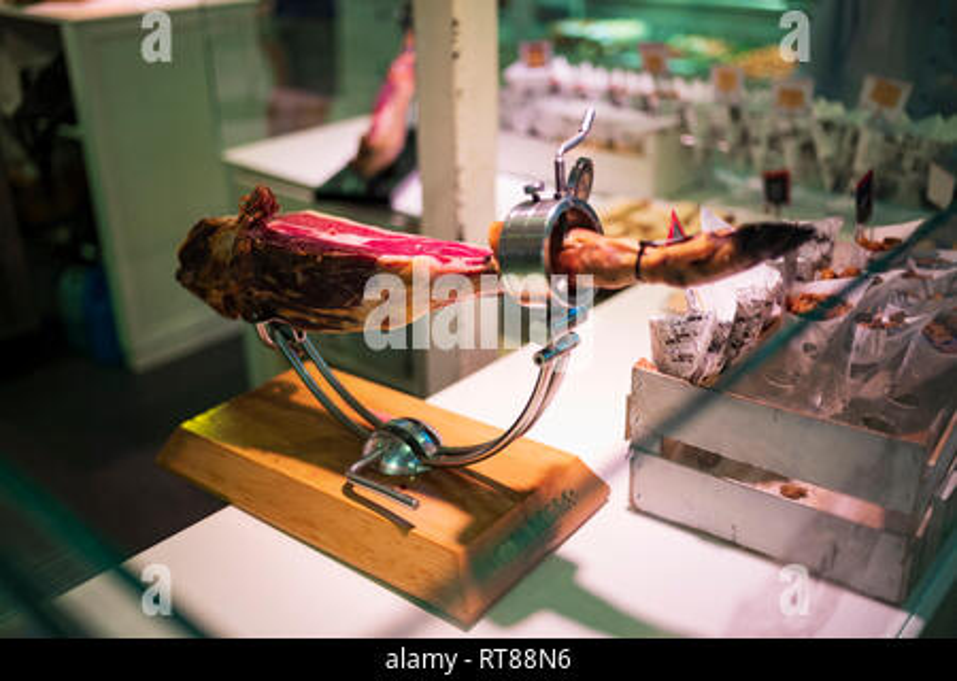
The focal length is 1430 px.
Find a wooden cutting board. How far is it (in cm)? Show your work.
Position in the image: (373, 528)
Edges: (173, 435), (564, 537)
Apparent size = √((564 − 173)² + (537 − 435)²) = 404 px
Real size ≈ 39.2 cm
Depth = focal length × real size ÷ apparent size = 1430 × 39.2 ÷ 404 = 138.8 cm
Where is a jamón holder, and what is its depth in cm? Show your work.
Position in the image: (519, 284)
Edges: (349, 479), (592, 109)
Apparent size = √((592 − 349)² + (479 − 109)²) = 443 px
Real size ≈ 38.5 cm
Depth = focal length × real size ÷ apparent size = 1430 × 38.5 ÷ 443 = 124.3 cm
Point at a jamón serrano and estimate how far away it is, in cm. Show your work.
Position in the image: (356, 252)
Edges: (177, 271), (809, 233)
Apparent size = √((809 − 177)² + (271 − 233)²) = 633 px
Real size ≈ 60.5 cm
Depth = focal length × real size ÷ apparent size = 1430 × 60.5 ÷ 633 = 136.7 cm
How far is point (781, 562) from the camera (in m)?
1.337
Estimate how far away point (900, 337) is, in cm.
135.2
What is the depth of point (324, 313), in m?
1.373
